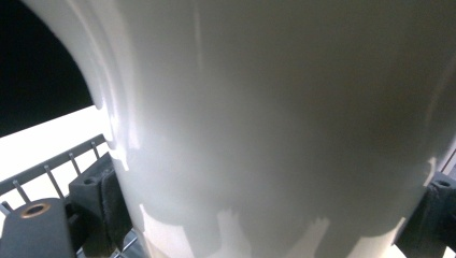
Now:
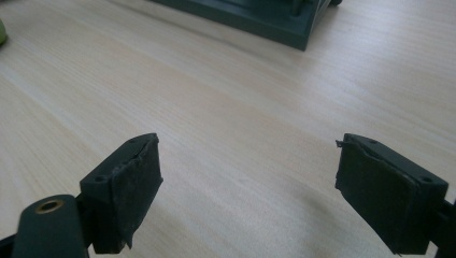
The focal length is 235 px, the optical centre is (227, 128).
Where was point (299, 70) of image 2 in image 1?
out of view
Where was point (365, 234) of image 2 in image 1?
out of view
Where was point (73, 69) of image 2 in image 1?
out of view
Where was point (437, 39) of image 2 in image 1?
out of view
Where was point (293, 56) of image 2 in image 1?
out of view
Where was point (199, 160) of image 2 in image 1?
out of view
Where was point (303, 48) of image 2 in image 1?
out of view
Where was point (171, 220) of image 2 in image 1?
out of view
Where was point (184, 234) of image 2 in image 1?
out of view
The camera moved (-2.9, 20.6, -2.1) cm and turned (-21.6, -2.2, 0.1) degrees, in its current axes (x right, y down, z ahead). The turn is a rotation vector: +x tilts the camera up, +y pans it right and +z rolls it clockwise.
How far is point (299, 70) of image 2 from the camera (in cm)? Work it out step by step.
In image 1: out of view, so can't triangulate
Estimated depth ~ 17.6 cm
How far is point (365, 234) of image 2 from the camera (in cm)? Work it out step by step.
In image 1: out of view, so can't triangulate
Estimated depth ~ 10.7 cm
